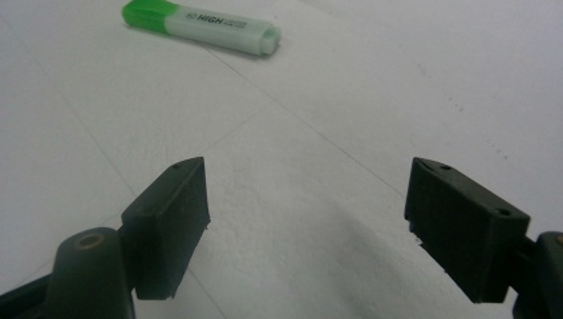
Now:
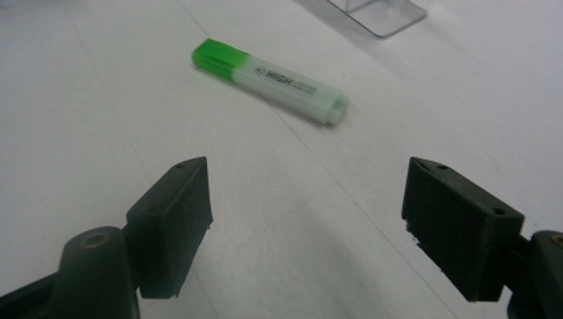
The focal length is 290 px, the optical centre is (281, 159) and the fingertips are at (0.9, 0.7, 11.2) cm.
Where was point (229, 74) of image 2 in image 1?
[161, 25]
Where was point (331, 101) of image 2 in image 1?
[261, 31]
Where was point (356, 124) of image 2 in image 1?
[290, 53]
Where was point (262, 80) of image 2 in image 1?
[194, 23]
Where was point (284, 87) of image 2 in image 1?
[216, 25]
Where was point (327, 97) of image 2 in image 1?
[257, 28]
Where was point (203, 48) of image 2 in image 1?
[133, 3]
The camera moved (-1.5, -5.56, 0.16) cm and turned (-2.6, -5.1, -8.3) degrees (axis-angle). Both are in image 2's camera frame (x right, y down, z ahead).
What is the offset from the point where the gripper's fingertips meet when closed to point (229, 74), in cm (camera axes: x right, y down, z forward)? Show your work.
In image 1: (161, 25)
Lens distortion: small
Without the rotation = (161, 25) rotated by (2.6, 5.1, 8.3) degrees = (209, -1)
Shift in y = -1 − 74 = -75 px
Pixels from centre = -1 − 159 = -160 px
Depth = (focal length × move down − pixels from centre × move ahead) / shift = (290 × (-5.56) − (-160) × 0.16) / (-75) = (-1612.4 − (-25.6)) / (-75) = -1586.8 / (-75) = 21.2 cm
Right of the camera = (x − centre x) × depth / focal length = (229 − 281) × 21.2 / 290 = -3.8 cm
Down from the camera = (y − centre y) × depth / focal length = (74 − 159) × 21.2 / 290 = -6.2 cm
Offset = (right, down, depth) − fingertips = (-3.8, -6.2, 21.2) − (0.9, 0.7, 11.2) = (-4.7, -6.9, 10.0) cm
Is that point where the fingertips would close? no
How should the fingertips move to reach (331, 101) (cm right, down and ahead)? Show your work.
In image 1: (261, 31)
Lens distortion: small
Without the rotation = (261, 31) rotated by (2.6, 5.1, 8.3) degrees = (307, 15)
Shift in y = 15 − 101 = -86 px
Pixels from centre = 15 − 159 = -144 px
Depth = (focal length × move down − pixels from centre × move ahead) / shift = (290 × (-5.56) − (-144) × 0.16) / (-86) = (-1612.4 − (-23.04)) / (-86) = -1589.36 / (-86) = 18.5 cm
Right of the camera = (x − centre x) × depth / focal length = (331 − 281) × 18.5 / 290 = 3.2 cm
Down from the camera = (y − centre y) × depth / focal length = (101 − 159) × 18.5 / 290 = -3.7 cm
Offset = (right, down, depth) − fingertips = (3.2, -3.7, 18.5) − (0.9, 0.7, 11.2) = (2.3, -4.4, 7.3) cm
Is that point where the fingertips would close? no
